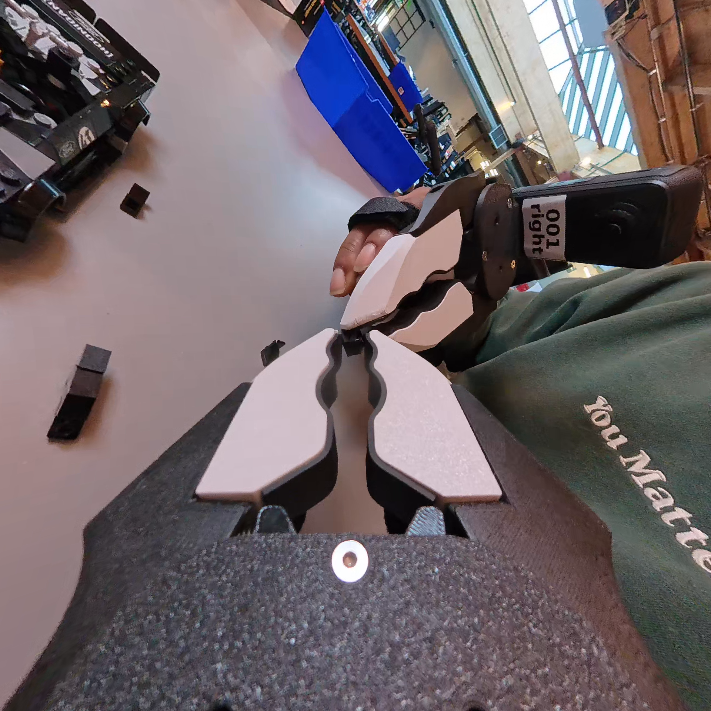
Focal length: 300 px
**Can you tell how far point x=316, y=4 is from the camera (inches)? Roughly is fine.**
Maybe 32 inches.

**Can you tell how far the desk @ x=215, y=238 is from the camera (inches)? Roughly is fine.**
Maybe 8 inches.

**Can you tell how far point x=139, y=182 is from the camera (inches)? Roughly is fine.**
Maybe 7 inches.

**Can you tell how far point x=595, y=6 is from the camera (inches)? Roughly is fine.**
Maybe 121 inches.

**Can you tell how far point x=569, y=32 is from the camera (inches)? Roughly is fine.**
Maybe 171 inches.

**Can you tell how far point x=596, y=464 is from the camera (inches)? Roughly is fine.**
Maybe 8 inches.

